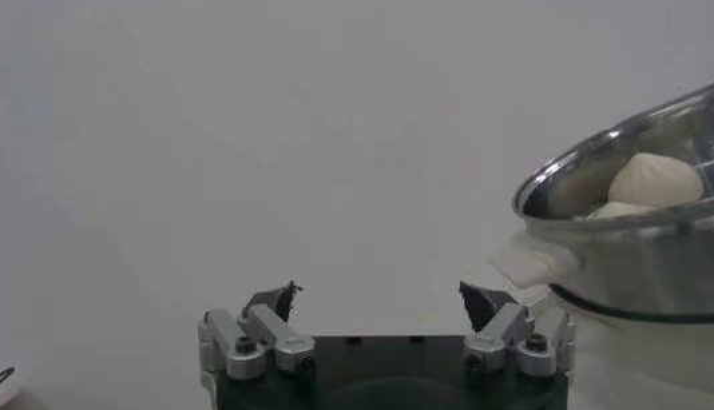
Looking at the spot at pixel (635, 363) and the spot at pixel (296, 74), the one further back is the spot at pixel (296, 74).
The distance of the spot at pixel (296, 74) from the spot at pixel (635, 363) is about 50 cm.
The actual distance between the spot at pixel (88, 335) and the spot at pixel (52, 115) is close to 31 cm.
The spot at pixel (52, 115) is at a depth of 59 cm.
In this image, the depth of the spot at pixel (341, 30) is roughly 60 cm.
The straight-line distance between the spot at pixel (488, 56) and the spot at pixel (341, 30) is 21 cm.
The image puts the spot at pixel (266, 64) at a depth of 60 cm.
